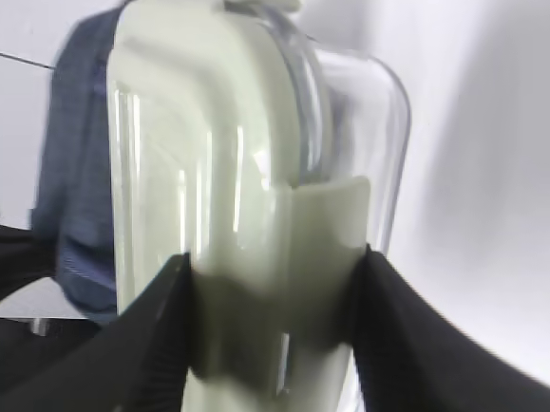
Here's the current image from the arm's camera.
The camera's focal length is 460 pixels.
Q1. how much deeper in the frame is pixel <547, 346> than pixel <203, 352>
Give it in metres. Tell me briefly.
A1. About 0.104 m further away.

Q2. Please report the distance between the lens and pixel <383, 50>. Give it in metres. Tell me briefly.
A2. Estimated at 0.323 m.

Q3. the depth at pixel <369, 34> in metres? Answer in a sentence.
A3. The camera is 0.337 m from pixel <369, 34>.

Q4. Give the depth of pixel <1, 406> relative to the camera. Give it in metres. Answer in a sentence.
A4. Pixel <1, 406> sits about 0.062 m away.

